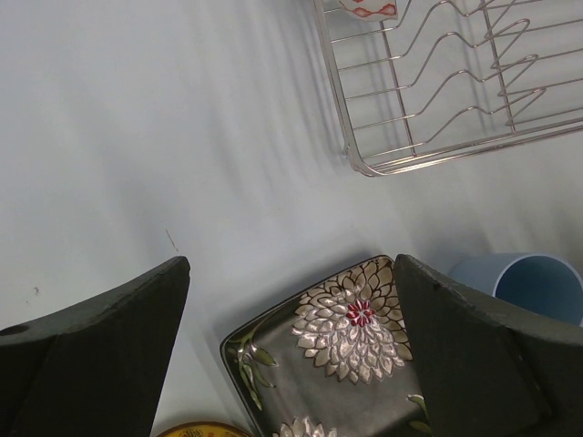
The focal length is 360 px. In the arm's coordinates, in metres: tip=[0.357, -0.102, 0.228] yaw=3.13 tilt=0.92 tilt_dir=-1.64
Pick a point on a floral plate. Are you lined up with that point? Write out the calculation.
Floral plate: pixel (355, 364)
Going straight down, the gripper lands at: (278, 247)
Error right in the image ≈ 0.078 m
Error up in the image ≈ -0.121 m
Image right, in the arm's axes = (cos(yaw), sin(yaw)) = (cos(3.13), sin(3.13)) = (-1.000, 0.012)
Image up, in the arm's axes = (-sin(yaw), cos(yaw)) = (-0.012, -1.000)
Move = error right × image right + error up × image up = 0.078 × (-1.000, 0.012) + (-0.121) × (-0.012, -1.000) = (-0.077, 0.122) m
New position = tip + move = (0.357, -0.102) + (-0.077, 0.122) = (0.280, 0.020) m
Length of the move = √((-0.077)² + 0.122²) = 0.144 m
Lined up (within 0.02 m)? 0.144 ≥ 0.02, so no
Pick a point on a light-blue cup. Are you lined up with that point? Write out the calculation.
Light-blue cup: pixel (528, 282)
Going straight down, the gripper lands at: (278, 247)
Error right in the image ≈ 0.234 m
Error up in the image ≈ -0.034 m
Image right, in the arm's axes = (cos(yaw), sin(yaw)) = (cos(3.13), sin(3.13)) = (-1.000, 0.012)
Image up, in the arm's axes = (-sin(yaw), cos(yaw)) = (-0.012, -1.000)
Move = error right × image right + error up × image up = 0.234 × (-1.000, 0.012) + (-0.034) × (-0.012, -1.000) = (-0.234, 0.037) m
New position = tip + move = (0.357, -0.102) + (-0.234, 0.037) = (0.123, -0.065) m
Length of the move = √((-0.234)² + 0.037²) = 0.237 m
Lined up (within 0.02 m)? 0.237 ≥ 0.02, so no
